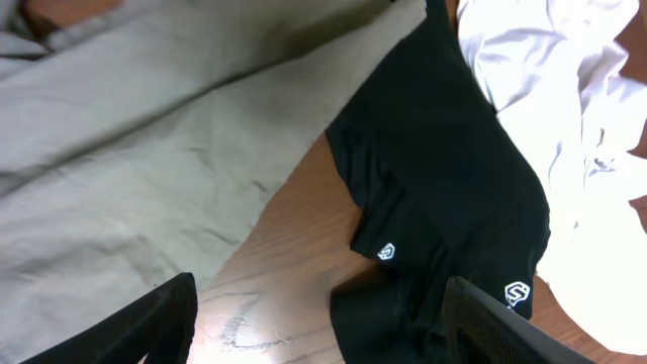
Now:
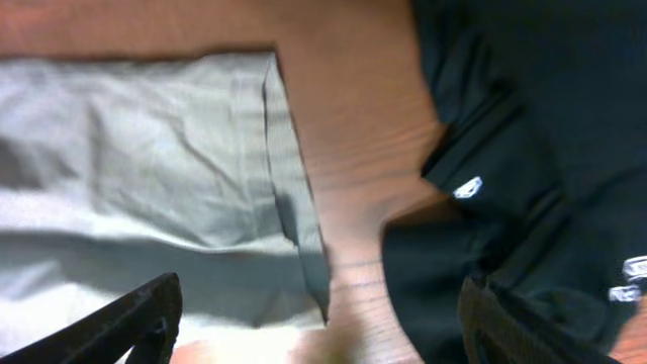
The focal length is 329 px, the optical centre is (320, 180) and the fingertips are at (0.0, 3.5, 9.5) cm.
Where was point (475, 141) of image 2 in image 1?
[381, 216]
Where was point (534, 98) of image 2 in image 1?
[408, 183]
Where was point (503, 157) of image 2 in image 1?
[403, 226]
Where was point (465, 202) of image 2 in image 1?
[386, 263]
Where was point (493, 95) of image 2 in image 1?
[387, 182]
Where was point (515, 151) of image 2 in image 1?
[408, 220]
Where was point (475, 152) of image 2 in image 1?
[384, 225]
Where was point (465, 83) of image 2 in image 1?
[368, 178]
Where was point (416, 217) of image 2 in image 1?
[354, 283]
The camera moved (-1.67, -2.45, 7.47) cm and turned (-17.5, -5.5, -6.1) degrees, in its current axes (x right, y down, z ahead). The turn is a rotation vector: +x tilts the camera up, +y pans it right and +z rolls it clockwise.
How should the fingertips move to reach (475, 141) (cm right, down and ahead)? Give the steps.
Match in image 1: (381, 216)
Lens distortion: small
With the camera's turn undone = (381, 216) rotated by (17.5, 5.5, 6.1) degrees = (417, 123)
Disparity in x = 417 - 475 = -58 px
Pixels from centre = 417 - 320 = 97 px
Depth = (focal length * move right - pixels from centre * move ahead) / disparity = (329 * (-1.67) - 97 * 7.47) / (-58) = (-549.43 - 724.59) / (-58) = -1274.02 / (-58) = 22.0 cm
Right of the camera = (x - centre x) * depth / focal length = (475 - 320) * 22.0 / 329 = 10.4 cm
Down from the camera = (y - centre y) * depth / focal length = (141 - 180) * 22.0 / 329 = -2.6 cm
Offset = (right, down, depth) - fingertips = (10.4, -2.6, 22.0) - (0.0, 3.5, 9.5) = (10.4, -6.1, 12.5) cm
Is that point where the fingertips would close? no
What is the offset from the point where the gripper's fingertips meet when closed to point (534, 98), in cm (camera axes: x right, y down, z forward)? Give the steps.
Match in image 1: (408, 183)
Lens distortion: small
With the camera's turn undone = (408, 183) rotated by (17.5, 5.5, 6.1) degrees = (452, 90)
Disparity in x = 452 - 534 = -82 px
Pixels from centre = 452 - 320 = 132 px
Depth = (focal length * move right - pixels from centre * move ahead) / disparity = (329 * (-1.67) - 132 * 7.47) / (-82) = (-549.43 - 986.04) / (-82) = -1535.47 / (-82) = 18.7 cm
Right of the camera ~ 12.3 cm
Down from the camera ~ -4.7 cm
Offset = (right, down, depth) - fingertips = (12.3, -4.7, 18.7) - (0.0, 3.5, 9.5) = (12.3, -8.2, 9.2) cm
Is that point where the fingertips would close? no
